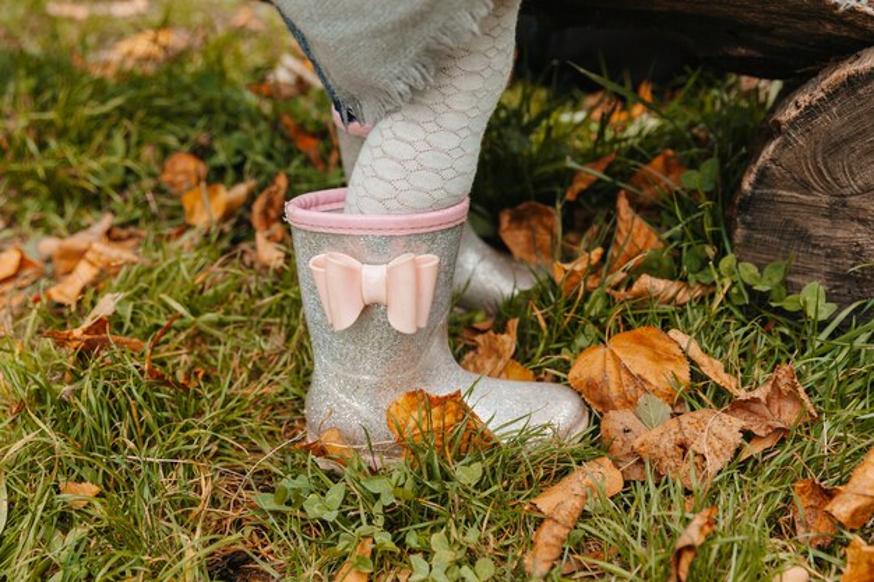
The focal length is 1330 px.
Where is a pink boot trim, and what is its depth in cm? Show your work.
Pixel: (380, 225)
Edges: (285, 212), (464, 221)
Size in pixels = √((464 − 285)² + (221 − 212)²) = 179 px
Physical size ≈ 11.1 cm
Depth = focal length × physical size ÷ size in pixels = 1330 × 11.1 ÷ 179 = 82.5 cm
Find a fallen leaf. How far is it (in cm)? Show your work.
Pixel: (630, 370)
Edges: (570, 383), (686, 359)
Size in pixels = √((686 − 570)² + (383 − 359)²) = 118 px
Physical size ≈ 7.9 cm
Depth = focal length × physical size ÷ size in pixels = 1330 × 7.9 ÷ 118 = 89.0 cm
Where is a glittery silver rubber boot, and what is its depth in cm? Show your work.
Pixel: (395, 325)
Edges: (286, 205), (563, 437)
Size in pixels = √((563 − 286)² + (437 − 205)²) = 361 px
Physical size ≈ 23.1 cm
Depth = focal length × physical size ÷ size in pixels = 1330 × 23.1 ÷ 361 = 85.1 cm
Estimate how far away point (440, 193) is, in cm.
82.6
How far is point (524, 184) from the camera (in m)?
1.09
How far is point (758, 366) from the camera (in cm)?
90.0
